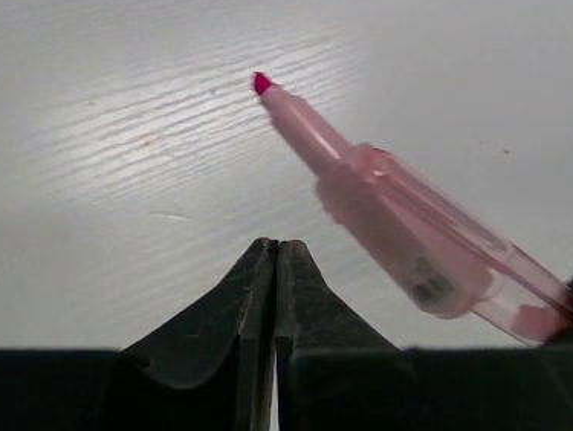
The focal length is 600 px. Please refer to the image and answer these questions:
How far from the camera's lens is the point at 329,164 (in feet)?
0.482

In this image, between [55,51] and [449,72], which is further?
[449,72]

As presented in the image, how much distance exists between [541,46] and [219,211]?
7.90 inches

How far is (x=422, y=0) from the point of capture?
0.297 metres

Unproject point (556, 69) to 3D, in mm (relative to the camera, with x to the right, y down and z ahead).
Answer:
(146, -79, 314)

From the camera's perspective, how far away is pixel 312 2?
27.8 cm

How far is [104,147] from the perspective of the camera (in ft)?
0.775

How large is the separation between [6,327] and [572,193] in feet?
0.864

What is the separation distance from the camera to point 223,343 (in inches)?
3.28

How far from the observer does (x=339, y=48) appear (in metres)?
0.277

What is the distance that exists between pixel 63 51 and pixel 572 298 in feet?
0.672

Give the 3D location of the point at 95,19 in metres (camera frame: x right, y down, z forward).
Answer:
(-0.079, -0.082, 0.246)

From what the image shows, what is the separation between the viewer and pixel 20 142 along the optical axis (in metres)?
0.227

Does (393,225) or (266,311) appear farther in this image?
(393,225)

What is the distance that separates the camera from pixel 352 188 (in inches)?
5.70

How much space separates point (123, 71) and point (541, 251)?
0.210 m

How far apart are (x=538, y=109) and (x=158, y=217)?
7.95 inches

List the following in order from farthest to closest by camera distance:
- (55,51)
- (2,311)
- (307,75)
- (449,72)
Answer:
(449,72) > (307,75) > (55,51) > (2,311)

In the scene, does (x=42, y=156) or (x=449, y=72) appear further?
(x=449, y=72)

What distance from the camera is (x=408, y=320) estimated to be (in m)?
0.259

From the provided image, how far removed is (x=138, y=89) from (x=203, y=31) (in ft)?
0.133

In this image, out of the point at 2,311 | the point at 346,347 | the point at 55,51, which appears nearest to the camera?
the point at 346,347

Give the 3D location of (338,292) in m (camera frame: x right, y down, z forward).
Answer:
(0.022, 0.032, 0.252)
